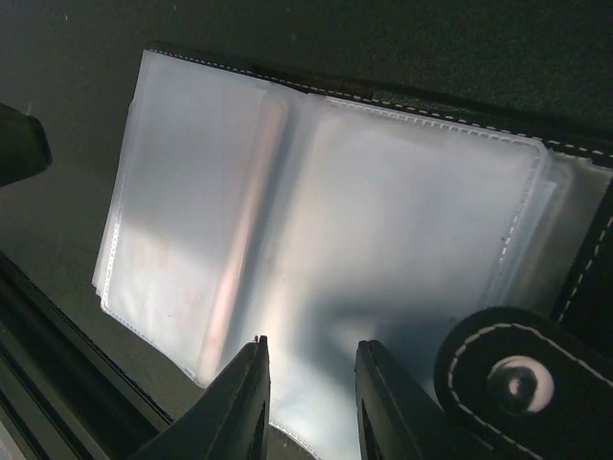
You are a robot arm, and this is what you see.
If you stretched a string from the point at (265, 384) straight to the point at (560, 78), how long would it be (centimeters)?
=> 9.6
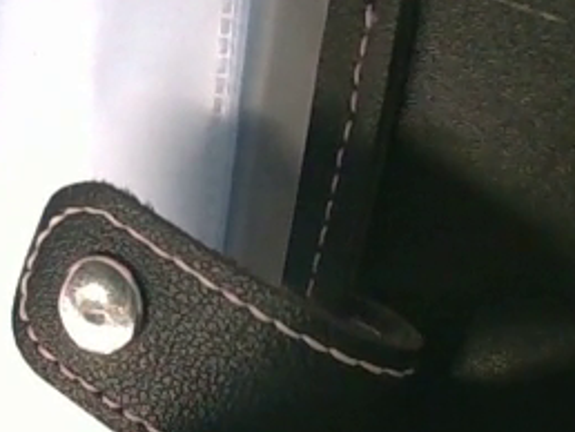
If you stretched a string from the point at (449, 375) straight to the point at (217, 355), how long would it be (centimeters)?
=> 2.7
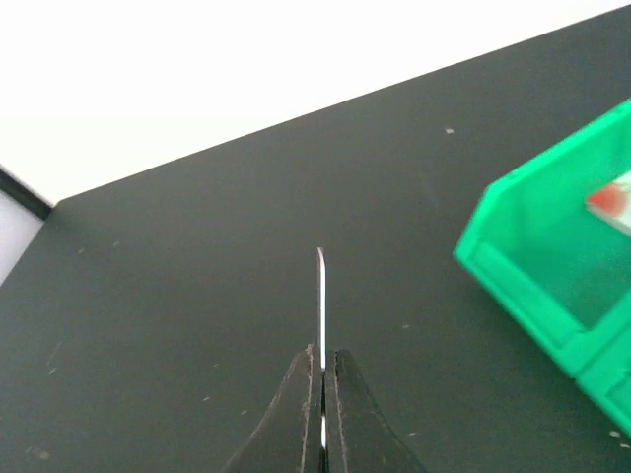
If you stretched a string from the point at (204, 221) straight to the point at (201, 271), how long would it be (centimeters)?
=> 9.5
